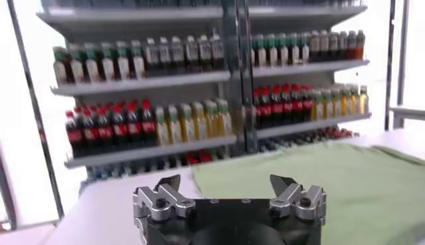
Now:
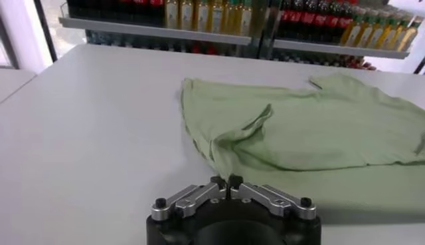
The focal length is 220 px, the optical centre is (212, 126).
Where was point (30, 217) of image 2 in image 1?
out of view
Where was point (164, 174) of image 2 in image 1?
out of view
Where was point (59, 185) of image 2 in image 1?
out of view
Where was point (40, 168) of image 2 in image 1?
out of view
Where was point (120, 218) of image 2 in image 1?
out of view
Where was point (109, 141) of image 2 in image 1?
out of view
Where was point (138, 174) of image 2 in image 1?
out of view
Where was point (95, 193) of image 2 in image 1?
out of view
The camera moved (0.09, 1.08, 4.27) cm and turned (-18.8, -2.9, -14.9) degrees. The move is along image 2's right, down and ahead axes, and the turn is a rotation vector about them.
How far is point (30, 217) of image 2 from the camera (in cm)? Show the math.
Same point in image 1: out of view, so can't triangulate
Estimated depth ≈ 20.7 cm
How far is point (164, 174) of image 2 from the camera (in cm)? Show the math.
Same point in image 1: out of view, so can't triangulate
Estimated depth ≈ 27.1 cm
